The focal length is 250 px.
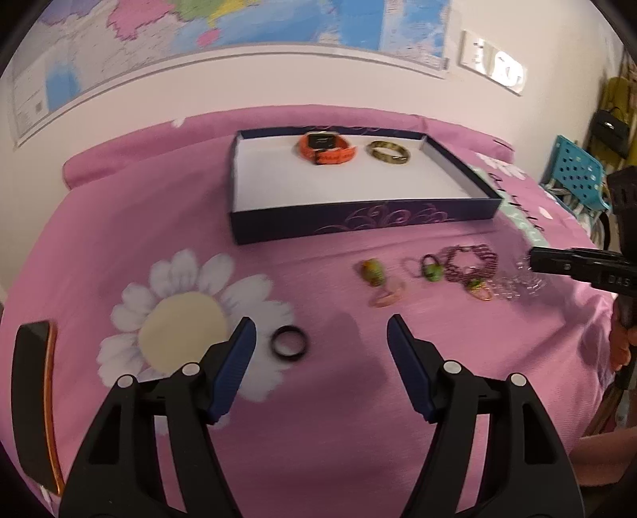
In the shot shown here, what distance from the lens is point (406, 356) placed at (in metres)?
0.088

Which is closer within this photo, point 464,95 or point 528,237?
point 528,237

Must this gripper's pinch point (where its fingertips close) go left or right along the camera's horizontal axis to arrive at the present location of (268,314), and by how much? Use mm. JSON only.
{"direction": "left", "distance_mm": 32}

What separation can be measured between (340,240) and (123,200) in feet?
0.834

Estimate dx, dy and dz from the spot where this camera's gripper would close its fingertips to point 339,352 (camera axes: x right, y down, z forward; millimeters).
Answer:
(11, 20, 2)

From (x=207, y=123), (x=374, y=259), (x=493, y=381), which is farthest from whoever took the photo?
(x=207, y=123)

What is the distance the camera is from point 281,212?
171 millimetres

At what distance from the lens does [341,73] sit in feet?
1.046

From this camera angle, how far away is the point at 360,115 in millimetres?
364

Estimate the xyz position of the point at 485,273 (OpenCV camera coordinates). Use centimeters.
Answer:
(14.7, 1.5, 18.3)

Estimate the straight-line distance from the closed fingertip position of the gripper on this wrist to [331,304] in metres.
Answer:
0.026

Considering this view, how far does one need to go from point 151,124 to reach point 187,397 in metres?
0.426

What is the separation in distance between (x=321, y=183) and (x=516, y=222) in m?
0.267

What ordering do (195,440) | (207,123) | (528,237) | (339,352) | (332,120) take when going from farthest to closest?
(332,120) > (207,123) > (528,237) > (339,352) > (195,440)

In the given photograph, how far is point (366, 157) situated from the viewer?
0.306 meters

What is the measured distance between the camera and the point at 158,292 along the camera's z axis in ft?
0.476

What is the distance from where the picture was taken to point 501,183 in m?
0.322

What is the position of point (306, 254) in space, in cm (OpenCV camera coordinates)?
(-1.1, -0.2, 18.3)

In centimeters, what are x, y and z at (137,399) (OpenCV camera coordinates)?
(-6.0, 4.7, 5.3)

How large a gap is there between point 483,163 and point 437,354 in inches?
17.99

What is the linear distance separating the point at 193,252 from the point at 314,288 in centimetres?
10.0

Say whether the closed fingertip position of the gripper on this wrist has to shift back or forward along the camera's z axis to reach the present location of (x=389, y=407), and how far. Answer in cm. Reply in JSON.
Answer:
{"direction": "back", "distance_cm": 2.0}

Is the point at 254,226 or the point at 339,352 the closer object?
the point at 339,352

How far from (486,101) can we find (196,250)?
0.630m

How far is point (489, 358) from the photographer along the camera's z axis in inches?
5.14

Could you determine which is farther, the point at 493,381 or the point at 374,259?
the point at 374,259

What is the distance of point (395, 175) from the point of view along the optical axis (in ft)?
0.919
